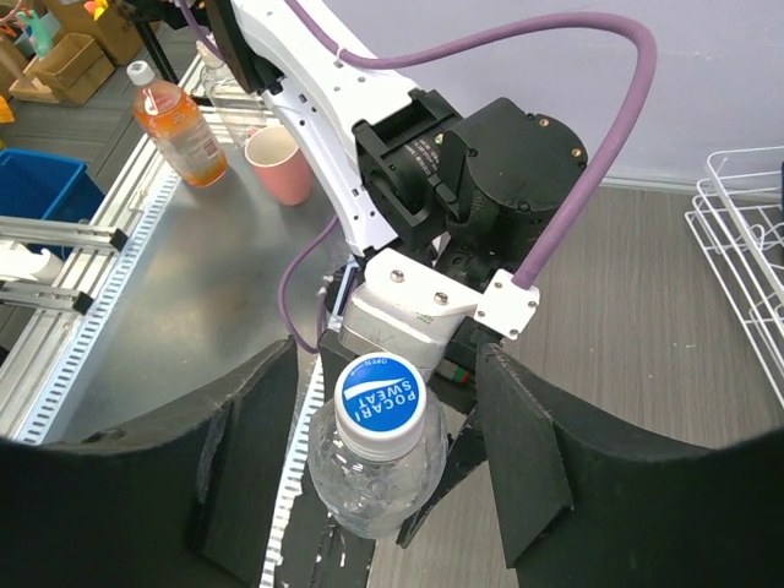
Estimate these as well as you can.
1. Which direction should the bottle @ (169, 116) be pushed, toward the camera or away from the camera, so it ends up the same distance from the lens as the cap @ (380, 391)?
toward the camera
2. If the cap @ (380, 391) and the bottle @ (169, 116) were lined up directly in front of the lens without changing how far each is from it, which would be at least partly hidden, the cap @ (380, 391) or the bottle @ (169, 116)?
the bottle
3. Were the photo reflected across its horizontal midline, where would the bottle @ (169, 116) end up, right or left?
left
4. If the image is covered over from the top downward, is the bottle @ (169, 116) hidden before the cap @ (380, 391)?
yes
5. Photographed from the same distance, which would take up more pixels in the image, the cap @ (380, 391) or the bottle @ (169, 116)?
the bottle
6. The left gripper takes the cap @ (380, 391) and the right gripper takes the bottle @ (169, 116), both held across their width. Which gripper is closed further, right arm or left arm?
left arm
